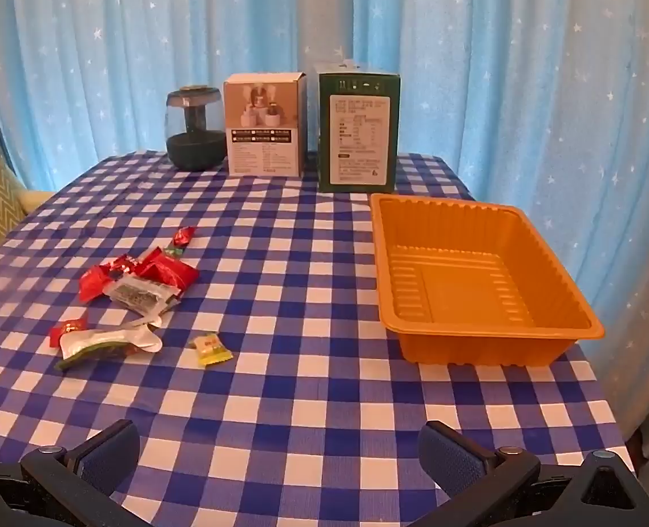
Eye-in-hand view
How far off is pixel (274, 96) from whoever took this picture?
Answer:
about 70.1 centimeters
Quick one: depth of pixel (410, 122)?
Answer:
about 91.4 centimeters
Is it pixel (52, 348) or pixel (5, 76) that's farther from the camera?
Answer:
pixel (5, 76)
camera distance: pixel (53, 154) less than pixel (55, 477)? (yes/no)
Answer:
no
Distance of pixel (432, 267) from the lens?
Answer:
about 52.3 centimeters
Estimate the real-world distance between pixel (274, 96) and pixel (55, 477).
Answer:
about 72.1 centimeters
